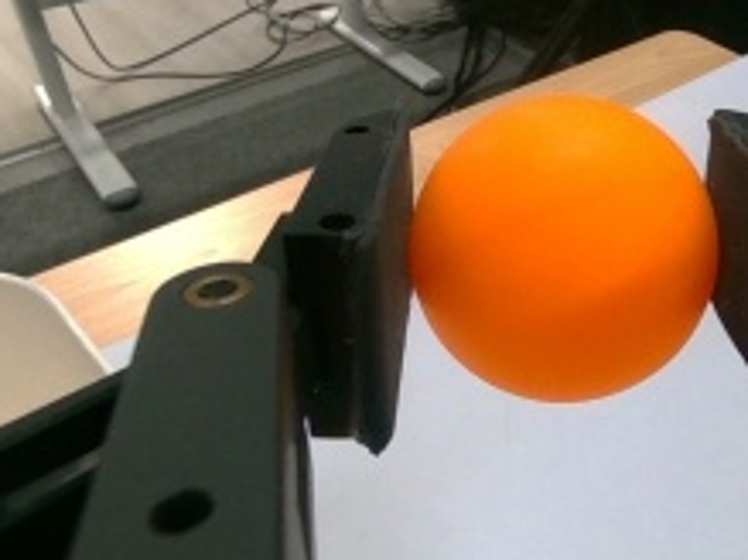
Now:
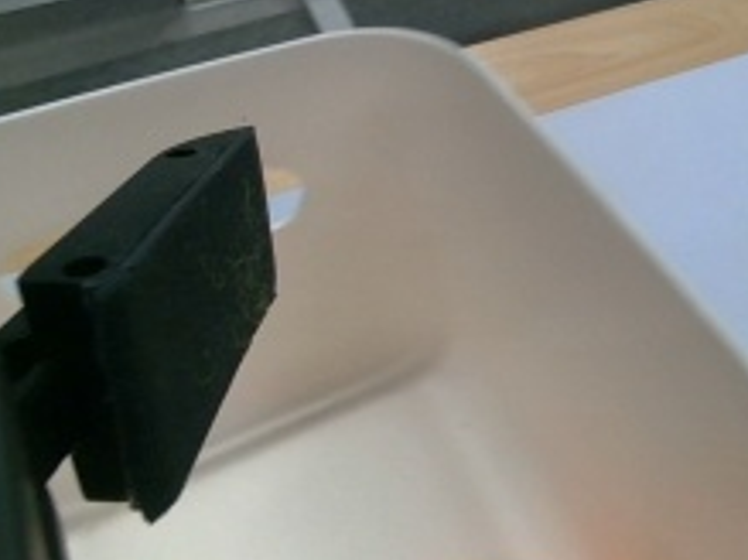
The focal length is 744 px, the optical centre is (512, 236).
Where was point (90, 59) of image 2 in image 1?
out of view
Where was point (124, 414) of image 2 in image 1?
on the gripper
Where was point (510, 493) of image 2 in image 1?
out of view
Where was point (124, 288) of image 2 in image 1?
on the gripper
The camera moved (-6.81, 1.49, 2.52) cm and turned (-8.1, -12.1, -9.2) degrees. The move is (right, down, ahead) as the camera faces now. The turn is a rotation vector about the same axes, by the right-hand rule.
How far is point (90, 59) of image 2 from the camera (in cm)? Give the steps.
Same point in image 1: out of view, so can't triangulate
Depth ≈ 152.6 cm
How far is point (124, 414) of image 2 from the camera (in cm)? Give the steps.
Same point in image 1: it moves with the camera, so can't triangulate
Depth ≈ 7.2 cm
